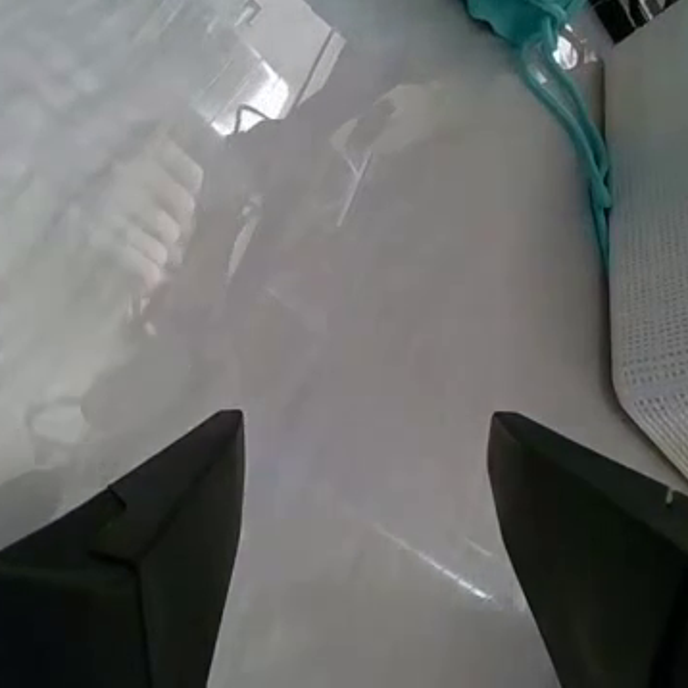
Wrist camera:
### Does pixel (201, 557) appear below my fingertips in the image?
Yes

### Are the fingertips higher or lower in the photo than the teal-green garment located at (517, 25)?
Lower

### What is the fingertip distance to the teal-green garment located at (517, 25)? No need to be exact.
Roughly 315 mm

